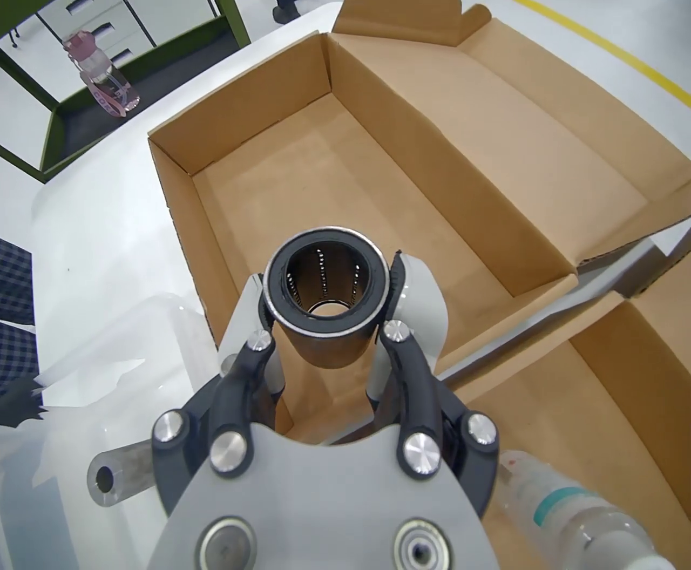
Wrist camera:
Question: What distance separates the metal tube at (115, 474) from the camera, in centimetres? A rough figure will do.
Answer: 17 cm

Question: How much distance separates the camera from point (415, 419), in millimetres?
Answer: 63 mm

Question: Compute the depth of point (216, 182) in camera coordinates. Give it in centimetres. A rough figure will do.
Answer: 29 cm

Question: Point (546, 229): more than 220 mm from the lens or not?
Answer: nope

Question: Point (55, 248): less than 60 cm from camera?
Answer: yep

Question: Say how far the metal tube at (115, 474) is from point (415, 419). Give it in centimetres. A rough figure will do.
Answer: 23 cm

